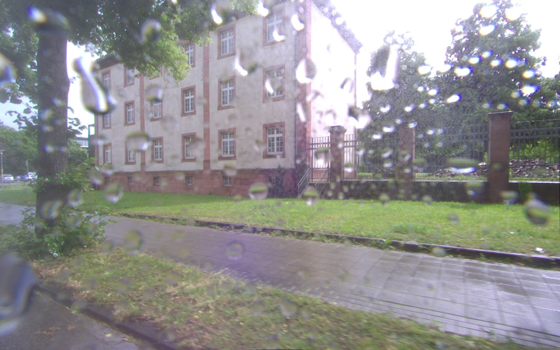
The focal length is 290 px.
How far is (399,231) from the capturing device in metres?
6.13

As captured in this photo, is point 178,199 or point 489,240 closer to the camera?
point 489,240

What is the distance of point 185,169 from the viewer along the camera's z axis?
21.6 metres

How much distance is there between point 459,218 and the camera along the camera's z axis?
23.7 feet

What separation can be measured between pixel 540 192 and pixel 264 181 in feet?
42.4

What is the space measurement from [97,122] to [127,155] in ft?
19.8

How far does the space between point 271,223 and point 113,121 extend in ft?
83.2

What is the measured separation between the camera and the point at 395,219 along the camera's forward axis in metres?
7.45

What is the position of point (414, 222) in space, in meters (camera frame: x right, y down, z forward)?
(3.35, 1.01, 7.16)

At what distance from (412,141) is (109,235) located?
1247 centimetres

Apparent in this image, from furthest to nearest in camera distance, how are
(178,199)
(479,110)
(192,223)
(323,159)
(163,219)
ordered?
(479,110) → (323,159) → (178,199) → (163,219) → (192,223)

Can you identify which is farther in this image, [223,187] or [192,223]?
[223,187]

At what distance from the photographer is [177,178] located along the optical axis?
22014mm

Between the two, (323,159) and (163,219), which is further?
(323,159)

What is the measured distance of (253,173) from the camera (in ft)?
59.6

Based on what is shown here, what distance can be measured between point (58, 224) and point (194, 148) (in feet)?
54.4

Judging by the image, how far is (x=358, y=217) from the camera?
310 inches

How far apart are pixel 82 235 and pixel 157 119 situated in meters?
19.6

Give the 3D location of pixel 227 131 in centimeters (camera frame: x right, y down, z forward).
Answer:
(-358, -318, 1934)

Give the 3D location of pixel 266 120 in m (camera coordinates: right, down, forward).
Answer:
(-0.88, -3.54, 17.71)

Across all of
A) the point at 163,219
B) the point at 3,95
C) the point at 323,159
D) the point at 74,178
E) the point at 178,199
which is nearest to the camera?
the point at 3,95

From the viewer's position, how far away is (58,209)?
537 centimetres

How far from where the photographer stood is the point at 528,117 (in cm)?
2221
